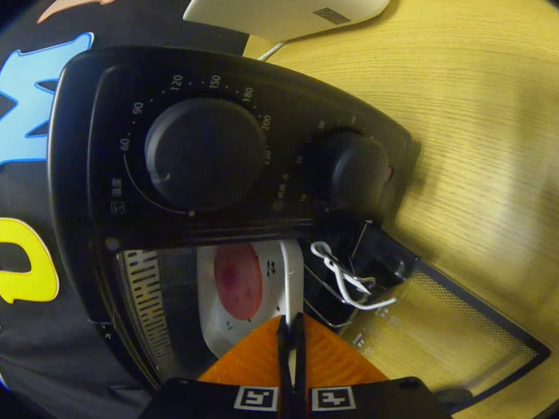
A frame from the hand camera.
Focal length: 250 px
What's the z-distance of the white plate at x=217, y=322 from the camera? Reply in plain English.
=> Looks like 0.214m.
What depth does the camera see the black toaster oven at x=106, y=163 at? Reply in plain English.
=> Around 0.065m.
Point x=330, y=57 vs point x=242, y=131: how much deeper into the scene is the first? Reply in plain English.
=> Looks like 0.130m.
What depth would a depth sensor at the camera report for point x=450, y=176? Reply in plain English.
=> Roughly 0.124m from the viewpoint.
